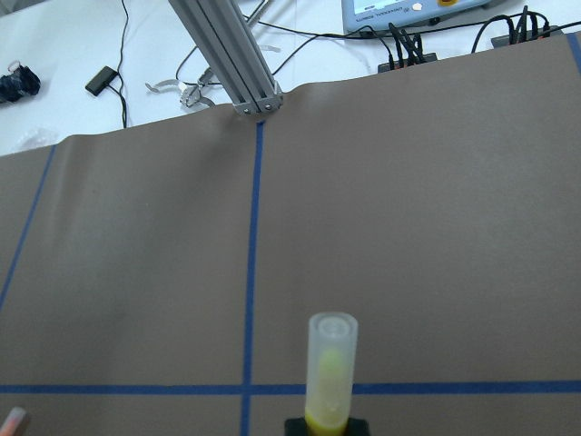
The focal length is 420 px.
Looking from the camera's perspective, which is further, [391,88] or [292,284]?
[391,88]

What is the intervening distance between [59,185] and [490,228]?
0.67m

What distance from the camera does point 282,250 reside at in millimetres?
501

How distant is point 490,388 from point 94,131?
2.952ft

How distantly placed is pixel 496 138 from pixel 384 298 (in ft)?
0.74

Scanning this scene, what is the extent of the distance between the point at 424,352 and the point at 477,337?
50 millimetres

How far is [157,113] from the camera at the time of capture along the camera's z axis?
889 mm

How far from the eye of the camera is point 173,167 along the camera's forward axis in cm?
64.0

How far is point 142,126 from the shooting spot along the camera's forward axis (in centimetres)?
71.4

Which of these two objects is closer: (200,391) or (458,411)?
(458,411)

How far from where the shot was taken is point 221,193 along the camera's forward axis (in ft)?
1.90

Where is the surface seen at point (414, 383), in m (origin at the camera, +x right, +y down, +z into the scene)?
(0.113, 0.153, 0.382)

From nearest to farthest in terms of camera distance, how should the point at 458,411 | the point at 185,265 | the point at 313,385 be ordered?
the point at 313,385
the point at 458,411
the point at 185,265

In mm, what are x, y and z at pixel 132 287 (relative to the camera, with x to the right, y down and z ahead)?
(-209, 93, 551)

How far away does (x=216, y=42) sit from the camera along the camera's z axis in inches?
20.04

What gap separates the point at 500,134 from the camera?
47.7 cm

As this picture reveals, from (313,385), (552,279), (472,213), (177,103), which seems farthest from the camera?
(177,103)

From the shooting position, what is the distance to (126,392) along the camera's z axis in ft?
1.57

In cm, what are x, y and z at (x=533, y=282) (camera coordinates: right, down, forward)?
(22.7, 6.1, 39.0)

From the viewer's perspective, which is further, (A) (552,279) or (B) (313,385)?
(A) (552,279)

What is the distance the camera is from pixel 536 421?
0.34 m

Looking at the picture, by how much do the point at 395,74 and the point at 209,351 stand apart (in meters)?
0.43

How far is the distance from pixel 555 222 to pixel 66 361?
0.58m
